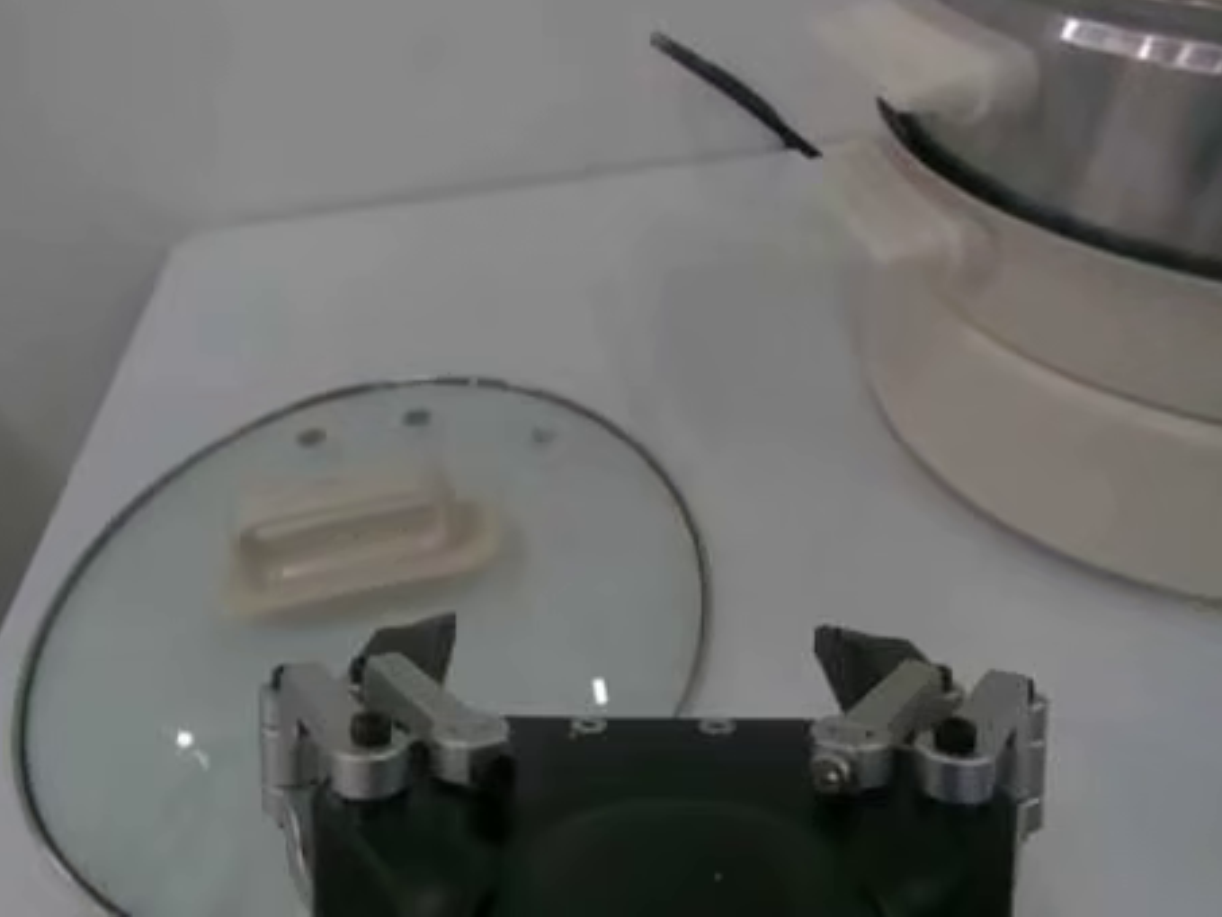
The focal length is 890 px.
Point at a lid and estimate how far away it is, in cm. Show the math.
Pixel: (581, 605)
Endpoints: (25, 800), (657, 465)
Size in pixels = sqrt((657 - 25)**2 + (800 - 465)**2) = 715 px
Physical size ~ 27.7 cm
Depth = focal length * physical size / size in pixels = 890 * 27.7 / 715 = 34.5 cm
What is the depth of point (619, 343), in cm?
50.1
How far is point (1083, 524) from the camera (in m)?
0.349
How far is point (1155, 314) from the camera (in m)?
0.287
